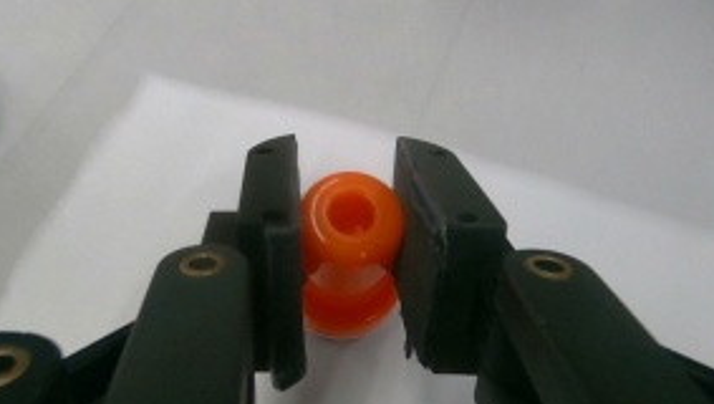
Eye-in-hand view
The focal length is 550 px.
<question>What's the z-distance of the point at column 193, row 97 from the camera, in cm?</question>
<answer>15 centimeters</answer>
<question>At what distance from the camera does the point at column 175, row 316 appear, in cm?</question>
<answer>6 centimeters</answer>
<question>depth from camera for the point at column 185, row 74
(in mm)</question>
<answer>150 millimeters</answer>
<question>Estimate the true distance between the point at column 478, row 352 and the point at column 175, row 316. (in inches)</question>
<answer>2 inches</answer>
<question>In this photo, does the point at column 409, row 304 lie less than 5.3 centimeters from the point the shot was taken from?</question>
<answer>No</answer>
